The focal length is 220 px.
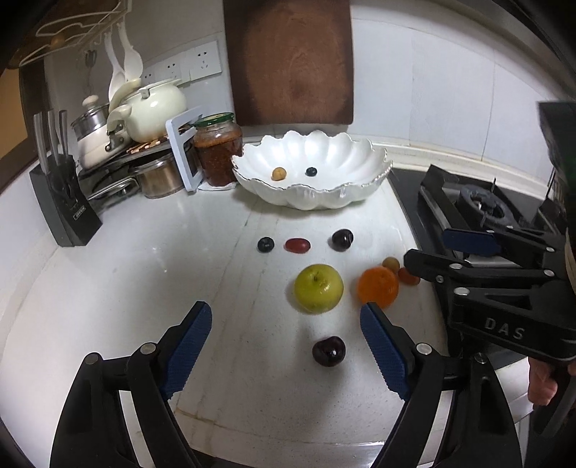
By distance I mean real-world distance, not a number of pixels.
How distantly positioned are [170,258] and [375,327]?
11.79 inches

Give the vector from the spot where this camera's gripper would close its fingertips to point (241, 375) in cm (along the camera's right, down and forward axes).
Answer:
(-4.1, 8.7, 4.8)

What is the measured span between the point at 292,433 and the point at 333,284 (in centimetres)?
14.2

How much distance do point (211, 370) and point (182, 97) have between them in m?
0.522

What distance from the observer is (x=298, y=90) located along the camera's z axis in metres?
0.390

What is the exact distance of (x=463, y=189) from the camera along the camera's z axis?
28.5 cm

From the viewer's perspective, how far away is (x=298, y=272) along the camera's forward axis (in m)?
0.264

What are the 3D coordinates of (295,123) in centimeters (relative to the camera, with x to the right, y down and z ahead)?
(2.2, -27.2, 44.6)

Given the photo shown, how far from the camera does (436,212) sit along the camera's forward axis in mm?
304

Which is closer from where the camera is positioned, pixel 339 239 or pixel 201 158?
pixel 339 239

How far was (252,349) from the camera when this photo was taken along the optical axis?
19.8 centimetres

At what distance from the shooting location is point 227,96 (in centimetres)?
43.6

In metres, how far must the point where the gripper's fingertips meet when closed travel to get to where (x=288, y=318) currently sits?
0.099

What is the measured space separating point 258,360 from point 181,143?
1.281 feet

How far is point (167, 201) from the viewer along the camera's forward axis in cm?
43.6

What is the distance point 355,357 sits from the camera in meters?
0.181

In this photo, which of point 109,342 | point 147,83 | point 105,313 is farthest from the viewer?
point 147,83

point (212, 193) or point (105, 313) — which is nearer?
point (105, 313)

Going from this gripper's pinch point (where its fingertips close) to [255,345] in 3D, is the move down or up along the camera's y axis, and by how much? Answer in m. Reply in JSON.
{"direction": "down", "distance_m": 0.064}

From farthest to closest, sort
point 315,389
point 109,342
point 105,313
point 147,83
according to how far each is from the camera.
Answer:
point 147,83 > point 105,313 > point 109,342 > point 315,389

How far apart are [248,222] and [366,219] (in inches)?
7.28

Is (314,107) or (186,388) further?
(314,107)

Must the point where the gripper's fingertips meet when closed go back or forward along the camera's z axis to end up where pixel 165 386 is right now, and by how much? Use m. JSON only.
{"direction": "back", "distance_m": 0.072}

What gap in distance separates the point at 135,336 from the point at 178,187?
355 mm

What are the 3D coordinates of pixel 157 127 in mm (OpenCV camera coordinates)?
(-270, -248, 362)

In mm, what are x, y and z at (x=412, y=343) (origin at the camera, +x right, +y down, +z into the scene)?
(53, 41, 75)

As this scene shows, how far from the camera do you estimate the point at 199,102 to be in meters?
0.451
